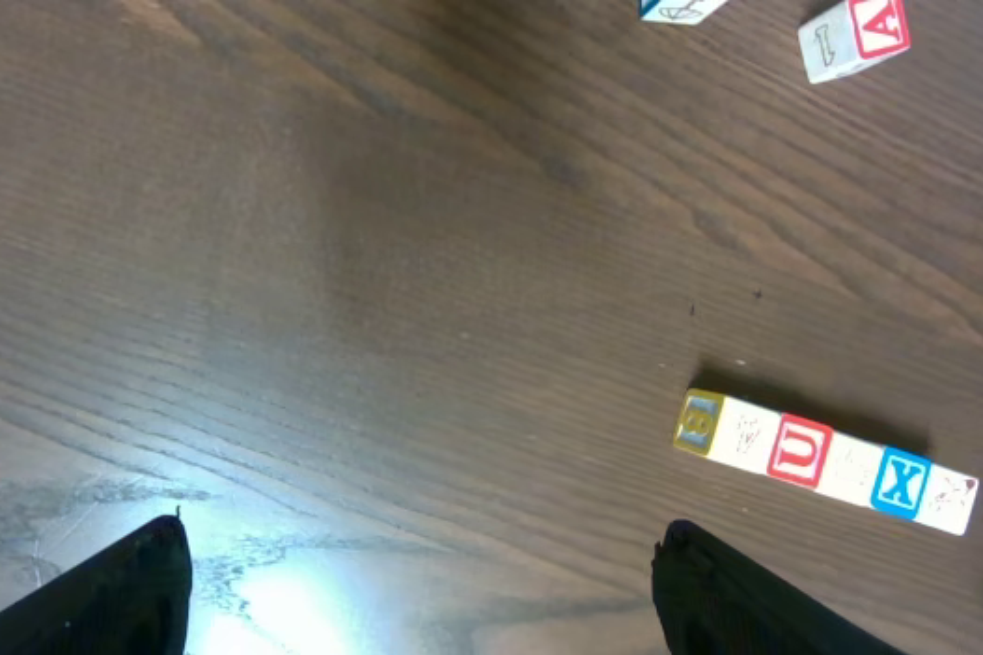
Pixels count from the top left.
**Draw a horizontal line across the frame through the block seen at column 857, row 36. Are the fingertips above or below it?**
Below.

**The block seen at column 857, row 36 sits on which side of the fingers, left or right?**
Right.

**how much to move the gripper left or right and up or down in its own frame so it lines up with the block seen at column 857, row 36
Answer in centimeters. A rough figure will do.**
20 cm to the right / 8 cm up.

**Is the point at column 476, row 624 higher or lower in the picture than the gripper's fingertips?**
Lower.

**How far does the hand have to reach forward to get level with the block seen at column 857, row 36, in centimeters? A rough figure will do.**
24 cm.

